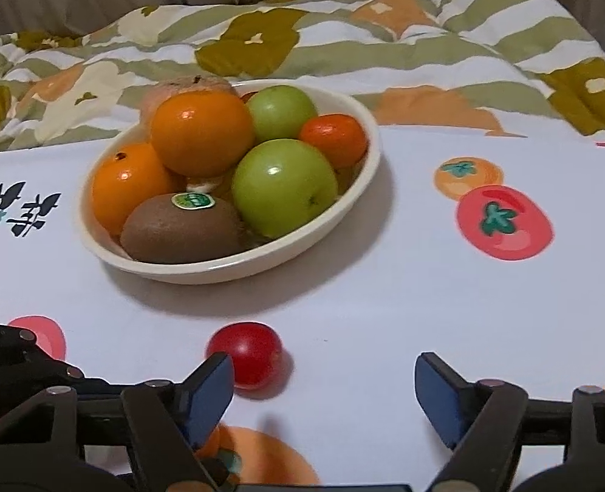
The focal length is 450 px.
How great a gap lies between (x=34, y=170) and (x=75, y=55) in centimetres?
104.7

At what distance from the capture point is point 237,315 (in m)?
0.229

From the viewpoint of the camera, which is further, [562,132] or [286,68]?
[286,68]

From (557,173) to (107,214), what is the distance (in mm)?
289

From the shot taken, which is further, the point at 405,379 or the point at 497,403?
the point at 405,379

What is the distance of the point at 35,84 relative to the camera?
1029mm

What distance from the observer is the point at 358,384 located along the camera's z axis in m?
0.194

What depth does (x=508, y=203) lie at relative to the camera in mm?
257

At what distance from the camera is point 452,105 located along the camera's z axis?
63.9 centimetres

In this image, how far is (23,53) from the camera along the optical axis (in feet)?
3.773

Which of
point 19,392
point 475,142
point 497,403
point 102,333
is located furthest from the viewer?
point 475,142

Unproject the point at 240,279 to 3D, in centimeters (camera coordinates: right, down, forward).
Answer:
(-3.4, 1.8, 24.4)

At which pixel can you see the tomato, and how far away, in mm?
[246, 357], 187 mm

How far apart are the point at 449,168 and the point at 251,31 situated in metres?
0.796

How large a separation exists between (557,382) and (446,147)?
18.5 centimetres

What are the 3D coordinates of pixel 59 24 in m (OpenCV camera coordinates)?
(-0.897, -0.812, 1.342)

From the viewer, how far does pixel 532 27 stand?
0.775 m

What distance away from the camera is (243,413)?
191mm

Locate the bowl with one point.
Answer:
(363,184)
